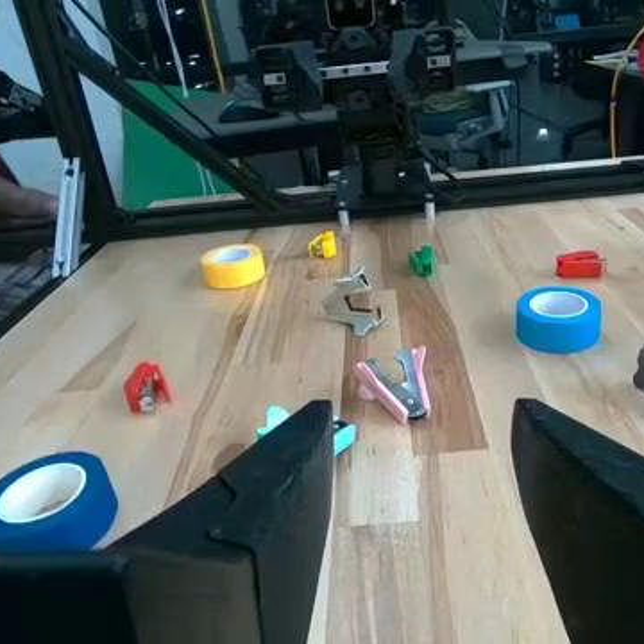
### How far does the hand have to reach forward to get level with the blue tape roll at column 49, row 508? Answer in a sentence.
Looking down the gripper's axis, the fingertips are behind the blue tape roll at column 49, row 508 by 148 mm.

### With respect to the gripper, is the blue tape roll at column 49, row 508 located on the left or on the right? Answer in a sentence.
Relative to the gripper, the blue tape roll at column 49, row 508 is on the left.

